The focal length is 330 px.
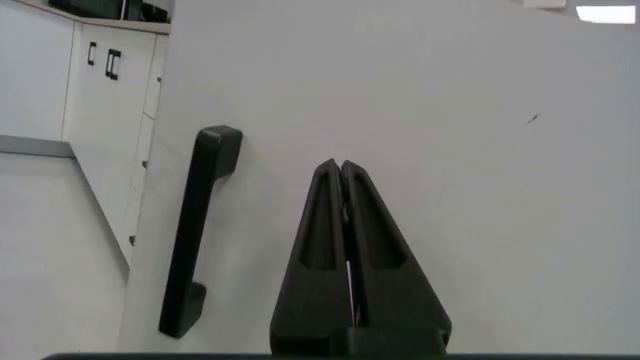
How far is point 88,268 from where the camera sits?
102.2 cm

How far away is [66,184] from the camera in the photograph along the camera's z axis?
1467 millimetres

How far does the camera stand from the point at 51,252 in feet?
3.40

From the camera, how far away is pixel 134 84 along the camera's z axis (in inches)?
39.39

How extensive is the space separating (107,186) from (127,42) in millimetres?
504

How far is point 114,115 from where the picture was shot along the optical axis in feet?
3.71

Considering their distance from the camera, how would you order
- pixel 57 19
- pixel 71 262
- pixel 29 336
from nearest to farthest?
pixel 29 336 → pixel 71 262 → pixel 57 19

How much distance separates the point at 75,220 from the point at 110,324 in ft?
1.97

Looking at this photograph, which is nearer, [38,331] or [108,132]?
[38,331]

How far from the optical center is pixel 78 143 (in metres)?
1.53

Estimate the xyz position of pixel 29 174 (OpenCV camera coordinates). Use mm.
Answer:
(-1280, -13, 1444)

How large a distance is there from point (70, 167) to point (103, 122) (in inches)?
24.08

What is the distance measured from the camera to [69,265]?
1.01m

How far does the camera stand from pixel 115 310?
2.901 ft

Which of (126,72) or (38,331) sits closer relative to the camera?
(38,331)

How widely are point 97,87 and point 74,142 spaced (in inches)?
17.92

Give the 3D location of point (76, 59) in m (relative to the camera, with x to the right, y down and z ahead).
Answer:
(-1.161, -0.571, 1.566)
